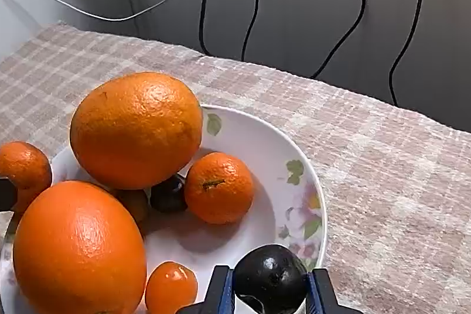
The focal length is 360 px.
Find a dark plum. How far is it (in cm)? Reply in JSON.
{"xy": [271, 273], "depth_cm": 11.2}
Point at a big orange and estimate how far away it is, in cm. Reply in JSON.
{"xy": [79, 260], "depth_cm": 12.3}
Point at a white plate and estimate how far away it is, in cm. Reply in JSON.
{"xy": [287, 212], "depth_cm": 17.9}
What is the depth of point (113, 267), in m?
0.13
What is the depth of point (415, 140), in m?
0.24
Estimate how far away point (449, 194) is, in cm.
20.8
